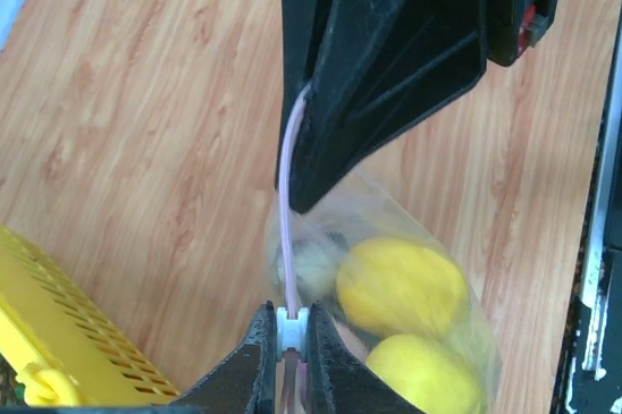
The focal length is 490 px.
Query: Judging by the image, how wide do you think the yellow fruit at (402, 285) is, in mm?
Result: It's about 47 millimeters across.
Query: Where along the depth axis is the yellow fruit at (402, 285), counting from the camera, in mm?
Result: Around 238 millimeters.
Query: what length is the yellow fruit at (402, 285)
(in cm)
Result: I'd put the yellow fruit at (402, 285) at 6.8 centimeters.
